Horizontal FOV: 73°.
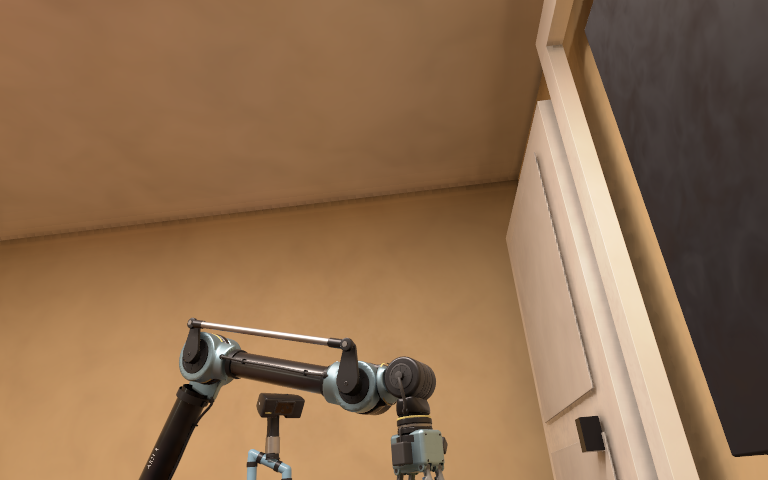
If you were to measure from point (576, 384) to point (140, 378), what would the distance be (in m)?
2.444

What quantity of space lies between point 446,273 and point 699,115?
2788 mm

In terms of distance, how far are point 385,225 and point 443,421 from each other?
1.233 metres

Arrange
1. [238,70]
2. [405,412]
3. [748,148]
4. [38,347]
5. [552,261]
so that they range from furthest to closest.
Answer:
[38,347]
[238,70]
[552,261]
[405,412]
[748,148]

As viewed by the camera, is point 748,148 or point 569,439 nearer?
point 748,148

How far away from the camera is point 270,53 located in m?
2.271

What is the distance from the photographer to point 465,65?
2418 mm

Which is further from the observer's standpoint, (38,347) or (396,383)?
(38,347)

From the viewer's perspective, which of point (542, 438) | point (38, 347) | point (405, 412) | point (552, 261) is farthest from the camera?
point (38, 347)

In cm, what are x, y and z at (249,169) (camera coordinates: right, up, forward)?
(-79.1, 41.5, 303.2)

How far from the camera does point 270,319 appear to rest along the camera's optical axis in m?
3.094

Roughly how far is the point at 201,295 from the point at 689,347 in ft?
8.798

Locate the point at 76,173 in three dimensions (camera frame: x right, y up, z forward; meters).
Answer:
(-1.758, 0.380, 2.947)

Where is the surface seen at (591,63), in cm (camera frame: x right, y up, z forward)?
(74.5, 63.4, 185.1)

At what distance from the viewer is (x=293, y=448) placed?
2754 mm

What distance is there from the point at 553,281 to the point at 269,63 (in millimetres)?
1545

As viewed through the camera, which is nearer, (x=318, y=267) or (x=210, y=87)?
(x=210, y=87)

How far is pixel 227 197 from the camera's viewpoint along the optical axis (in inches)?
129.29

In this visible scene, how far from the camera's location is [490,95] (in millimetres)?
2613

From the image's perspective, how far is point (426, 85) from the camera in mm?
2517

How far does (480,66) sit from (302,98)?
871 millimetres

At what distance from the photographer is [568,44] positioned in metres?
2.074

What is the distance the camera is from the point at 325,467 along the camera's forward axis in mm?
2696
